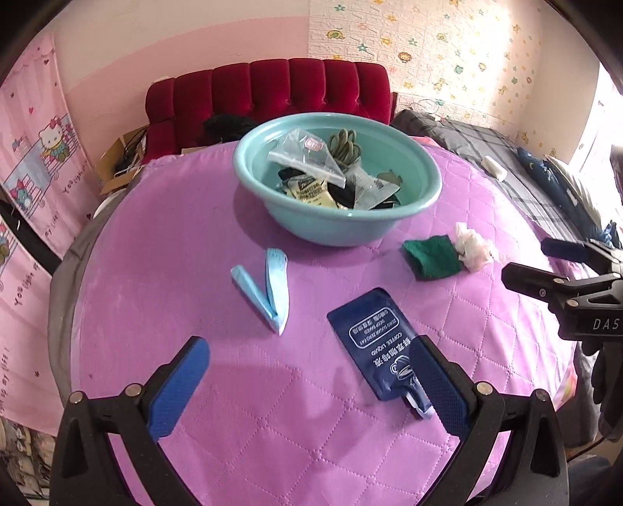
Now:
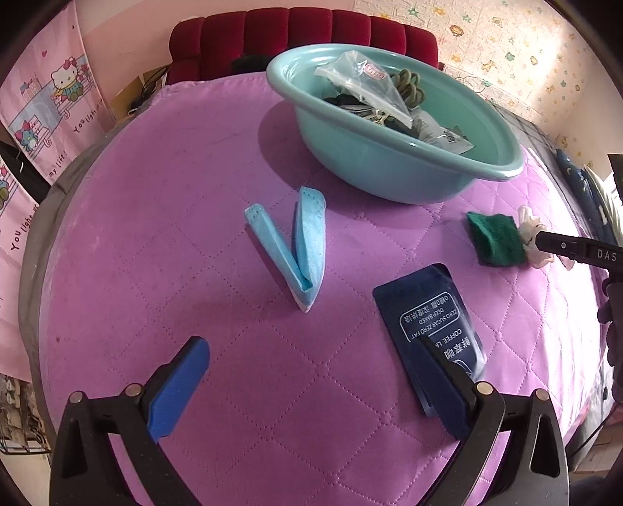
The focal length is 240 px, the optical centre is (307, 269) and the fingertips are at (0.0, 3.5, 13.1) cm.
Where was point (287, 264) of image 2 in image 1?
[263, 305]
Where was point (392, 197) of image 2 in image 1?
[338, 244]
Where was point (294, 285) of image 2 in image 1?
[269, 318]
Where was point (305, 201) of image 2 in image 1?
[271, 259]
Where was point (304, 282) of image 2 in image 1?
[276, 315]
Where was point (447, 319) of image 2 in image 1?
[388, 327]
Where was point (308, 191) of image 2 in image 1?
[272, 251]
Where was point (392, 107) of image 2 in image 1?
[329, 173]
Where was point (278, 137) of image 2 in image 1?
[249, 205]
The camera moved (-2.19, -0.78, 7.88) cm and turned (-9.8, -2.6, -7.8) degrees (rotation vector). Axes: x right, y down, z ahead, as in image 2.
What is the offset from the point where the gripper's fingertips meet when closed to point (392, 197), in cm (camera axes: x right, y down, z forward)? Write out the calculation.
Same point in image 1: (338, 244)
Lens distortion: too large to triangulate
Depth ≈ 19.8 cm
Right of the camera ≈ 7.6 cm
Down from the camera ≈ -6.4 cm
From the fingertips = (right, down, depth) − fingertips = (7.6, -6.4, 19.8) − (0.0, 3.5, 13.1) = (7.6, -9.9, 6.7) cm
Would closing now pinch that exact spot? no
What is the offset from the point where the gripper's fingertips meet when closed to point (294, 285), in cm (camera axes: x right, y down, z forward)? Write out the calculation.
Same point in image 1: (269, 318)
Lens distortion: too large to triangulate
Depth ≈ 13.9 cm
Right of the camera = (x − centre x) × depth / focal length = (294 − 307) × 13.9 / 240 = -0.8 cm
Down from the camera = (y − centre y) × depth / focal length = (285 − 269) × 13.9 / 240 = 0.9 cm
From the fingertips = (right, down, depth) − fingertips = (-0.8, 0.9, 13.9) − (0.0, 3.5, 13.1) = (-0.8, -2.6, 0.8) cm
Would closing now pinch that exact spot? no
